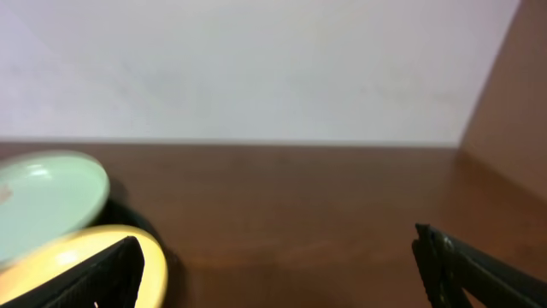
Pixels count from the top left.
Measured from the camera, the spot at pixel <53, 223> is 35 centimetres away.
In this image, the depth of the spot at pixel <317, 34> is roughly 55 centimetres.
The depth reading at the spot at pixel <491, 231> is 42 centimetres.
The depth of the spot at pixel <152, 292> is 24 centimetres.
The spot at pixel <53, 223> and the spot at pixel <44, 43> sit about 36 centimetres from each other.
